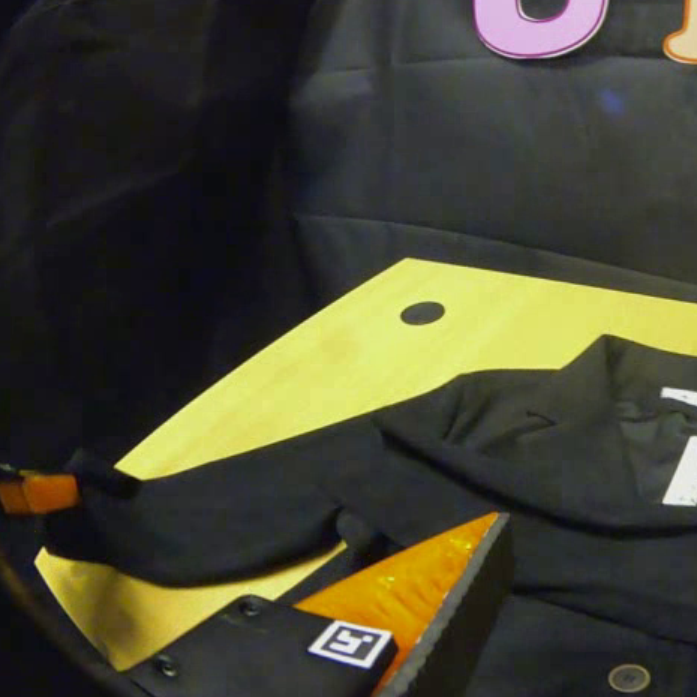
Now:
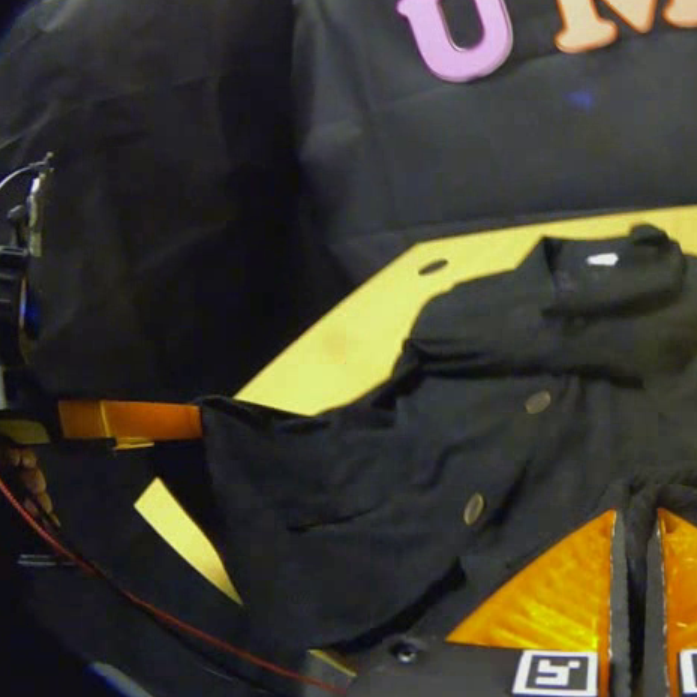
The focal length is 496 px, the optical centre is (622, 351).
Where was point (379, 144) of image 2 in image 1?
[388, 114]
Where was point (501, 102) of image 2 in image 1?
[558, 99]
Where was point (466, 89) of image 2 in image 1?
[518, 69]
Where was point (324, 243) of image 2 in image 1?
[291, 213]
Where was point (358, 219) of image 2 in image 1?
[338, 197]
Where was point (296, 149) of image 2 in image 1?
[289, 93]
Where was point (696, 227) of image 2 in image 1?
out of view
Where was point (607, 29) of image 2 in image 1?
out of view
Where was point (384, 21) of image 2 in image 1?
out of view
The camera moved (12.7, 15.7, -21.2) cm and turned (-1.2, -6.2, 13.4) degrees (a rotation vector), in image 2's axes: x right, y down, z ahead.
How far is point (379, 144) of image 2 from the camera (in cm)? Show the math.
Same point in image 1: (388, 114)
Lens distortion: too large to triangulate
Depth by eye ≈ 99.6 cm
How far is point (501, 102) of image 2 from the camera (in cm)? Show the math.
Same point in image 1: (558, 99)
Lens distortion: too large to triangulate
Depth by eye ≈ 87.4 cm
